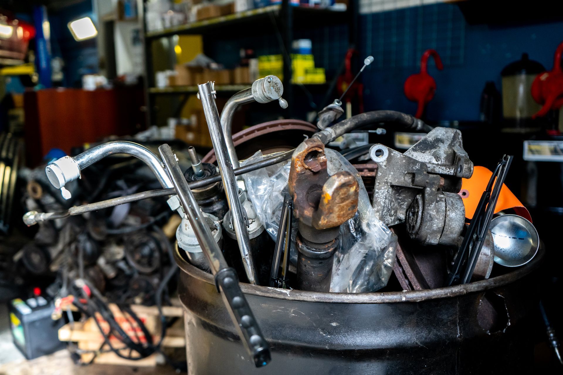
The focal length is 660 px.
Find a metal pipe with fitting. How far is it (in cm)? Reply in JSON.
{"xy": [219, 263], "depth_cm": 84.6}
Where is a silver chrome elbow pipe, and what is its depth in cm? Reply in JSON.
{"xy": [98, 153], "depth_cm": 100.2}
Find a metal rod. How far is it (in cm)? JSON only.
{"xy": [145, 195], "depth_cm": 102.8}
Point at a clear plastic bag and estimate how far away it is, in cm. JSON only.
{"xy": [356, 234], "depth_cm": 108.4}
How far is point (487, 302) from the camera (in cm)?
99.4
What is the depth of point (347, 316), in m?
0.939
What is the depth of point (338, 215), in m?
0.883
